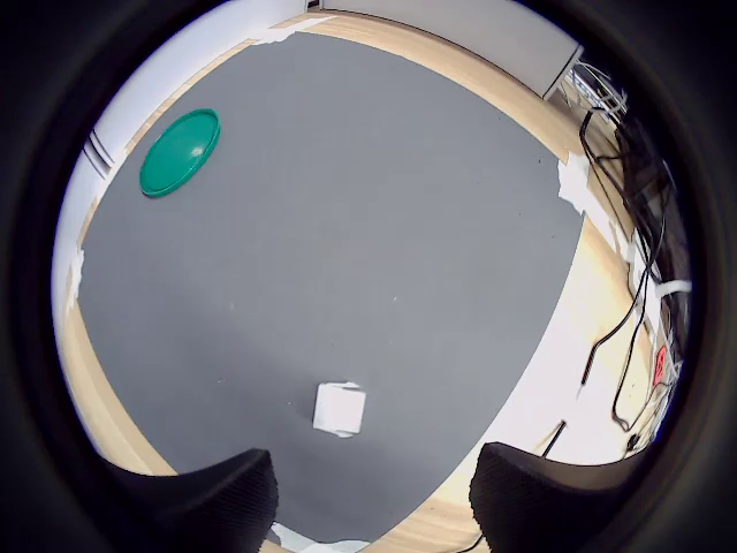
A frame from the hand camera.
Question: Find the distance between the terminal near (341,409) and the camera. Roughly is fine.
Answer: The camera sees the terminal near (341,409) at a depth of 154mm.

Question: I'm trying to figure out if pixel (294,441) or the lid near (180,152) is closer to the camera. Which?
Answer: Of the lid near (180,152) and pixel (294,441), the one nearer the lens is pixel (294,441).

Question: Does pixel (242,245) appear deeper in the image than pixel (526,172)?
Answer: no

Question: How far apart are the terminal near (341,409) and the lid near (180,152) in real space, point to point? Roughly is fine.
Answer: The terminal near (341,409) and the lid near (180,152) are 217mm apart.

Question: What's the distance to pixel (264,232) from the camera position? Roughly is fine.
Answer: Seen from the camera, pixel (264,232) lies at a depth of 178mm.

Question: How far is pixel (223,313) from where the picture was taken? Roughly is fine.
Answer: The camera's distance to pixel (223,313) comes out to 167mm.

